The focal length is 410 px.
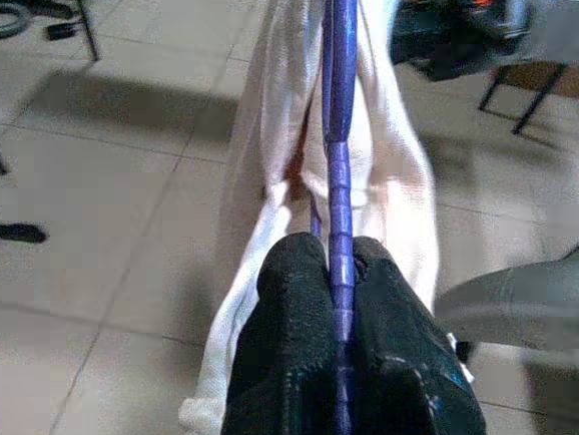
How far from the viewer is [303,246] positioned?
84 mm

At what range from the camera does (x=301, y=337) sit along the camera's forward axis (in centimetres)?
6.1

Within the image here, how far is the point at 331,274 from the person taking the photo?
7.6 cm

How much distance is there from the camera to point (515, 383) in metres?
0.911

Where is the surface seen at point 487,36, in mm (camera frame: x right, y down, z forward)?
(126, -115, 258)

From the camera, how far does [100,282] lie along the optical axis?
0.941 metres

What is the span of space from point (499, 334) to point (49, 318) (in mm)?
884

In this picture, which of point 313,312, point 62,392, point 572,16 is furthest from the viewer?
point 62,392

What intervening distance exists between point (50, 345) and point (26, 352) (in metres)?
0.046

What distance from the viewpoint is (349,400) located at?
0.213ft

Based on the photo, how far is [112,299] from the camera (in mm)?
923

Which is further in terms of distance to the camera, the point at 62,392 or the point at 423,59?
the point at 62,392

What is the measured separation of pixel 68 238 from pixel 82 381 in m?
0.348

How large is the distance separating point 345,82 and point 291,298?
52 mm

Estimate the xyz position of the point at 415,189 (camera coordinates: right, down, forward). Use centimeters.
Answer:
(5.4, -1.2, 17.5)

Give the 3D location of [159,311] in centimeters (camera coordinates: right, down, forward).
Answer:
(-29.4, 21.4, 91.8)

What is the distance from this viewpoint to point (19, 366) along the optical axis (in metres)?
0.836

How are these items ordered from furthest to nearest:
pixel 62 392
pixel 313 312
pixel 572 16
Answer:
1. pixel 62 392
2. pixel 572 16
3. pixel 313 312

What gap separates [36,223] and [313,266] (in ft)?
3.683

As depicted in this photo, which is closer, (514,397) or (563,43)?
(563,43)

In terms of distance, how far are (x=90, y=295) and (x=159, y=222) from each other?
23.5 cm

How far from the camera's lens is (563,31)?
26.7cm

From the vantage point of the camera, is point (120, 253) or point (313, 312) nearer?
point (313, 312)
